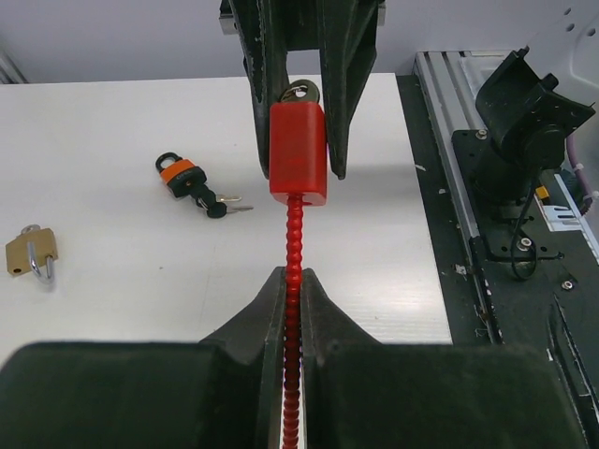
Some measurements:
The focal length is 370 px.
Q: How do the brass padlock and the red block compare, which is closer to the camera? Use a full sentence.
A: For the brass padlock versus the red block, closer to the camera is the red block.
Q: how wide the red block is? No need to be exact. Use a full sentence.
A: The red block has a width of 2 cm.
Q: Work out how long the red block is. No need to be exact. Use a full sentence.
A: The longest measurement of the red block is around 3 cm.
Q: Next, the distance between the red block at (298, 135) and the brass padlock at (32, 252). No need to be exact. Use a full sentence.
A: distance from the red block at (298, 135) to the brass padlock at (32, 252) is roughly 37 cm
